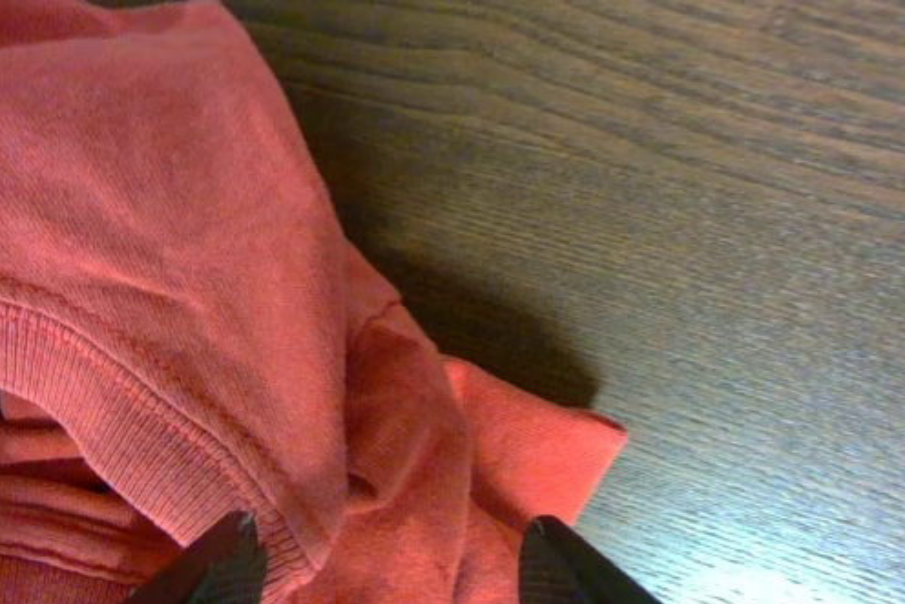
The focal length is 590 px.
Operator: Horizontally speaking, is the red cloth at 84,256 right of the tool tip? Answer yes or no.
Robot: no
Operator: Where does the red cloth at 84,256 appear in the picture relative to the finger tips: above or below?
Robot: above
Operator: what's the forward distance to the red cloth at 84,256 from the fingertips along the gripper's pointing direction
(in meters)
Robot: ~0.021 m
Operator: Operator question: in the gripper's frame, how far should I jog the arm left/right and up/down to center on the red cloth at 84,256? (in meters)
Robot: 0.050 m left, 0.041 m up
